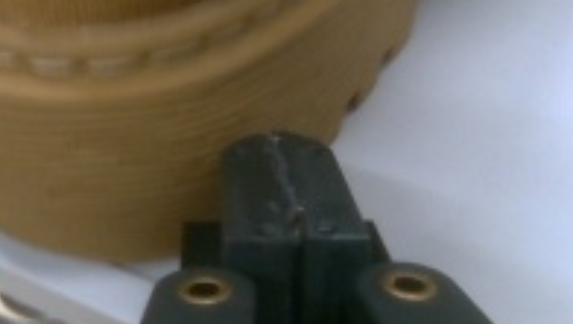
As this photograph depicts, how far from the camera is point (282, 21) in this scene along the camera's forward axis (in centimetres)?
11.9

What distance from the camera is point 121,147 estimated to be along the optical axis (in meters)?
0.11

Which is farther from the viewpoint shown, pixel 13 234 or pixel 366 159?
pixel 366 159

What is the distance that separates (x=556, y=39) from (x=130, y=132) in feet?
0.43

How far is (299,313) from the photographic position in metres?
0.08

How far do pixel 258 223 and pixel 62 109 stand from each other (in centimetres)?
4.6

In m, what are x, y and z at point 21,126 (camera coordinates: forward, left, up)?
(0.107, 0.046, 0.006)

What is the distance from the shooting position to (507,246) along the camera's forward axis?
4.97 inches

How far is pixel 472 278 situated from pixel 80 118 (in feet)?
0.24

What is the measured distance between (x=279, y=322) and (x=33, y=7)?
65 mm

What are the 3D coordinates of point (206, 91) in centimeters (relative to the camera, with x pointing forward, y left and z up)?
(10.8, 1.4, 1.2)

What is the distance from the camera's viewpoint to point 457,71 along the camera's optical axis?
0.18 meters

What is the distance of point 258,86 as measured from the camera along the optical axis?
0.323ft

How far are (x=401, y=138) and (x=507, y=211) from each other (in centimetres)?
3.3

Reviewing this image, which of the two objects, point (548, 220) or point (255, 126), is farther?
point (548, 220)

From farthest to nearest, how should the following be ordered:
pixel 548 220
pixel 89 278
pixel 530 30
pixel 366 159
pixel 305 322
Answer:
pixel 530 30, pixel 366 159, pixel 548 220, pixel 89 278, pixel 305 322

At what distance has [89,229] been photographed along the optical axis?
10.1cm

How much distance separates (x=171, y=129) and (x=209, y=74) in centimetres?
1.2

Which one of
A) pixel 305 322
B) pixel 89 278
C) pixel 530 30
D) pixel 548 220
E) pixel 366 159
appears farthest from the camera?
pixel 530 30

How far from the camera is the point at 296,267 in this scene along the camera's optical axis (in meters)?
0.08

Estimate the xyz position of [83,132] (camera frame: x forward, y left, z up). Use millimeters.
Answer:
(108, 36, 5)

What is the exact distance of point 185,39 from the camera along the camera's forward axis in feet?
0.35
